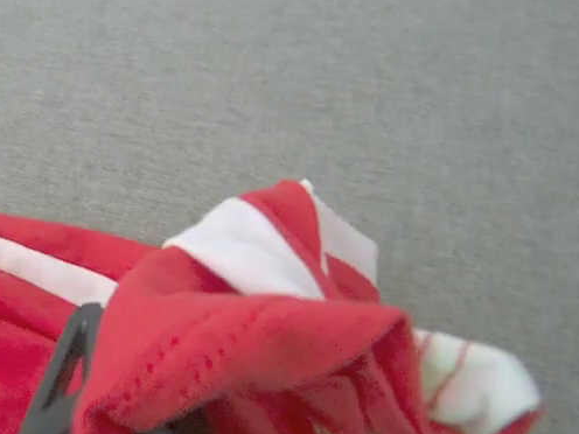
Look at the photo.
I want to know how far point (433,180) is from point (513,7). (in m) ~0.104m
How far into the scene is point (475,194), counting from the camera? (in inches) The depth is 9.1in.
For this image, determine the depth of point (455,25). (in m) 0.282m from the camera.
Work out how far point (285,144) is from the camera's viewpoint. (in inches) Depth: 9.5in.
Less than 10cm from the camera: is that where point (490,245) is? no
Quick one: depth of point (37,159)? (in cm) Maybe 23.5cm.
